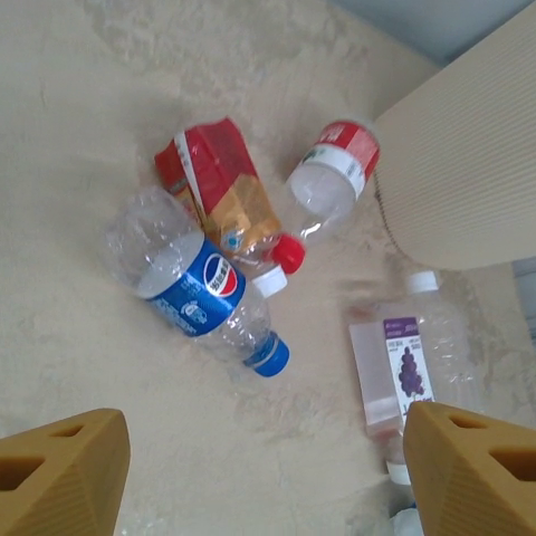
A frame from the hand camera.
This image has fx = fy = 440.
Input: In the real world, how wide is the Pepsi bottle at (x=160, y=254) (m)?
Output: My estimate is 0.051 m.
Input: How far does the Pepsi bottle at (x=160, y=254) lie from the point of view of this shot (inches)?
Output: Its depth is about 9.7 in.
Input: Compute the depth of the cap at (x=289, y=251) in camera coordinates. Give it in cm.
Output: The cap at (x=289, y=251) sits about 33.9 cm away.
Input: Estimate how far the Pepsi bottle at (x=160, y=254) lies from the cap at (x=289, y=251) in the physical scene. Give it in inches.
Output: Close to 4.8 in.
